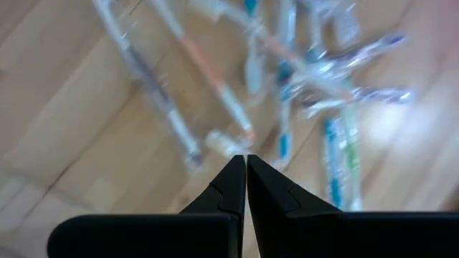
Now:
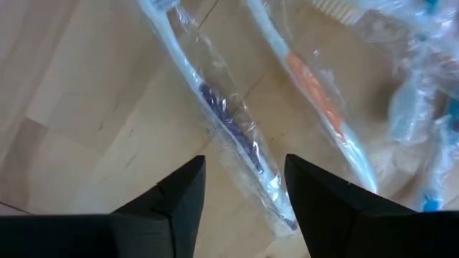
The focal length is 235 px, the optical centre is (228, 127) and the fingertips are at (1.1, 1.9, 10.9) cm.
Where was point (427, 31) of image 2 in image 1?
[251, 29]
